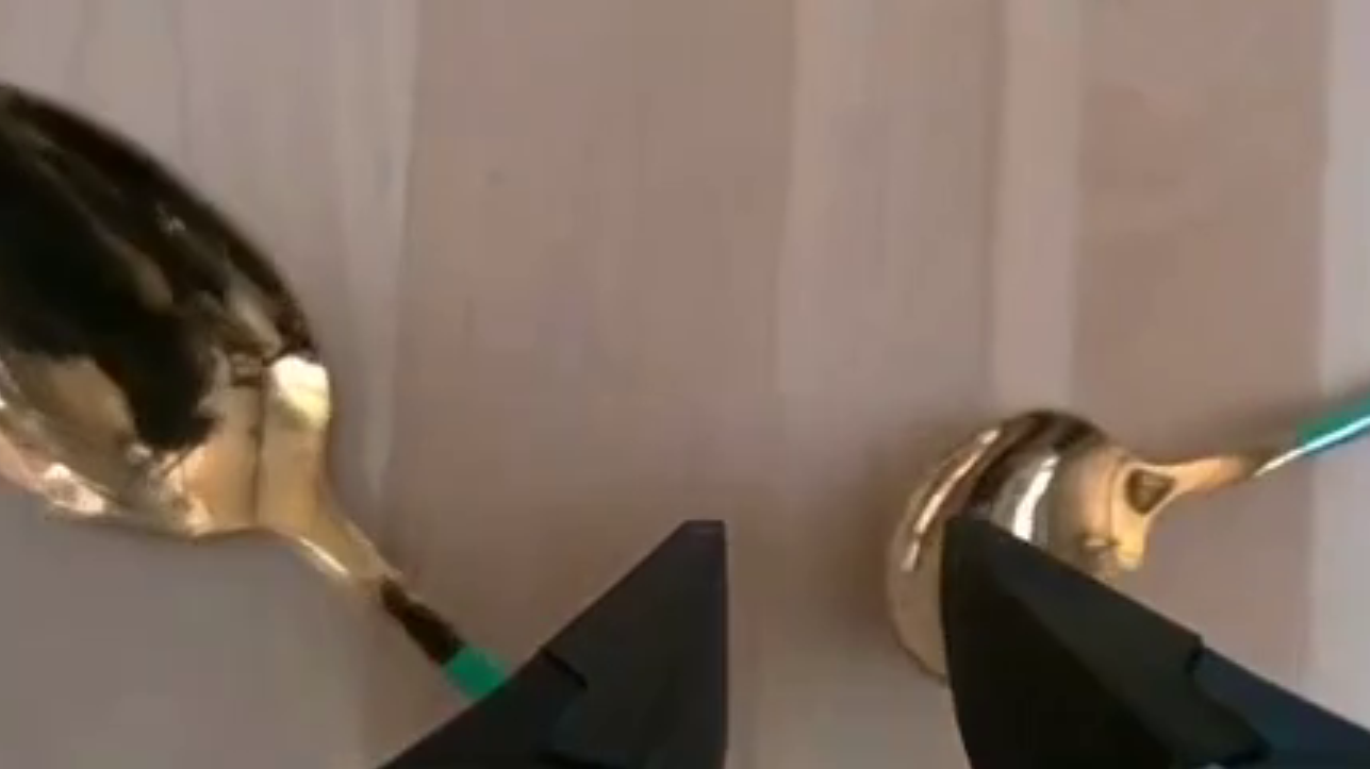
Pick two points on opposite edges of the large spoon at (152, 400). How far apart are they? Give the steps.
Actual span ≈ 3.3 cm
Endpoints: (70, 516), (257, 253)
Apparent span = sqrt((257 - 70)^2 + (516 - 253)^2) = 323 px
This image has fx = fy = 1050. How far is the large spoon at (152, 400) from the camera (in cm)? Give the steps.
Depth = focal length * actual span / apparent span = 1050 * 3.3 / 323 = 10.7 cm
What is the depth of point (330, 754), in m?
0.120
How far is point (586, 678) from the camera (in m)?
0.070
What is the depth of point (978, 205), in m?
0.151
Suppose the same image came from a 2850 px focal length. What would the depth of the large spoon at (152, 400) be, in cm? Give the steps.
Depth = focal length * actual span / apparent span = 2850 * 3.3 / 323 = 29.1 cm
